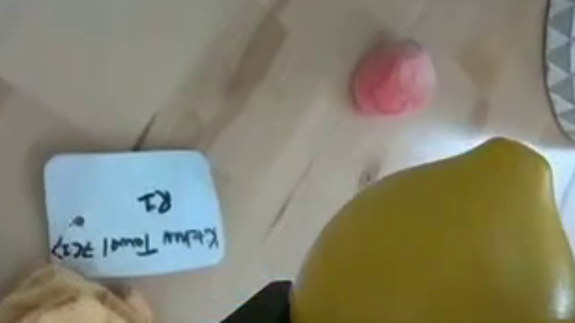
<question>If the paper tag @ (131,200) is nudged a bit to the left in the camera view, does the horizontal gap between it and the yellow toy lemon @ (439,294) shrink?
a. yes
b. no</question>
<answer>b. no</answer>
<question>Consider two statements: the paper tag @ (131,200) is to the right of the yellow toy lemon @ (439,294), and the paper tag @ (131,200) is to the left of the yellow toy lemon @ (439,294). Which statement fails, the second claim or the first claim?
a. the first claim
b. the second claim</question>
<answer>a. the first claim</answer>
<question>If someone wrongly assumed the yellow toy lemon @ (439,294) and the paper tag @ (131,200) were equally far from the camera, would they underestimate or overestimate how big the yellow toy lemon @ (439,294) is compared with the paper tag @ (131,200)?
a. overestimate
b. underestimate</question>
<answer>a. overestimate</answer>
<question>If you rotated this photo by 180 degrees, would the yellow toy lemon @ (439,294) be the higher of the two, compared with the paper tag @ (131,200)?
a. yes
b. no</question>
<answer>a. yes</answer>
<question>In a depth image where larger numbers mean farther from the camera, which would have the smaller value, the yellow toy lemon @ (439,294) or the paper tag @ (131,200)?
a. the yellow toy lemon
b. the paper tag</question>
<answer>a. the yellow toy lemon</answer>
